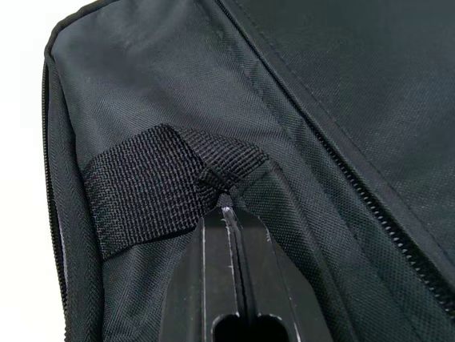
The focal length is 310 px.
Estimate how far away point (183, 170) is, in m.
0.108
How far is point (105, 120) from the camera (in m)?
0.134
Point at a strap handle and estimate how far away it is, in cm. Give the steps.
Position in the image: (159, 188)
Opposite edges: (90, 207), (259, 149)
Span in pixels = √((259 − 90)² + (207 − 149)²) = 179 px
Actual span ≈ 6.6 cm
Depth = focal length × actual span ÷ span in pixels = 310 × 6.6 ÷ 179 = 11.4 cm
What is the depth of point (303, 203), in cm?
9.6
